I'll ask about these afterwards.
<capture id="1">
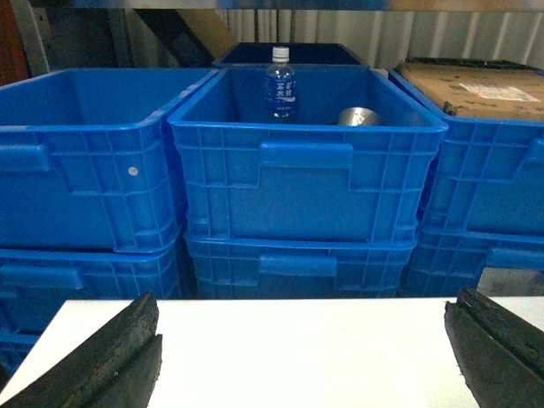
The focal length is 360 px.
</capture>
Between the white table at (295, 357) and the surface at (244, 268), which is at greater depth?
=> surface at (244, 268)
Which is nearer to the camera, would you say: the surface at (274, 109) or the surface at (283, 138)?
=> surface at (283, 138)
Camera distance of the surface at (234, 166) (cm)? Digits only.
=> 41.8
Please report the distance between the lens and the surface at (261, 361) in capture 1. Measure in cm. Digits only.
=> 36.9
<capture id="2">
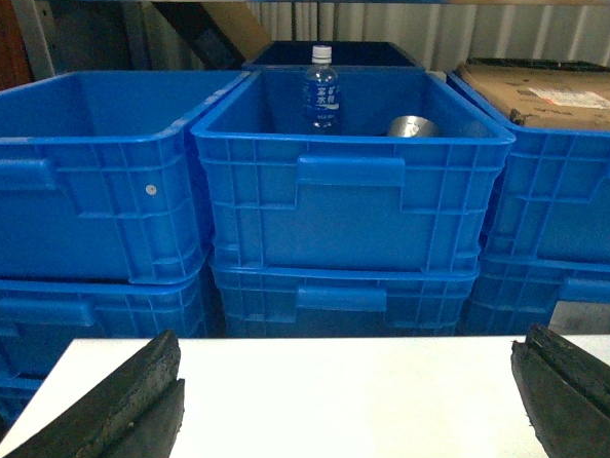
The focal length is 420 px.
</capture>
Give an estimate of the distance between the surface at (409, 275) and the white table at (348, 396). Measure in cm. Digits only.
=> 15.0
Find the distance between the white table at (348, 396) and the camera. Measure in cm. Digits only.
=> 38.1
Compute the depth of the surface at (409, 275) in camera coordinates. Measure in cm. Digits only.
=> 45.8
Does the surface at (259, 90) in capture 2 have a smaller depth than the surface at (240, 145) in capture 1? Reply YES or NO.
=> NO.
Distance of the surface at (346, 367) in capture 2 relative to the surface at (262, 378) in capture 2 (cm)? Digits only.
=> 8.4
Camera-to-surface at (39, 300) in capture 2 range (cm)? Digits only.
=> 45.7
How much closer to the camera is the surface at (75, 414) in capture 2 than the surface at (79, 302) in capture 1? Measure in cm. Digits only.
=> 37.3
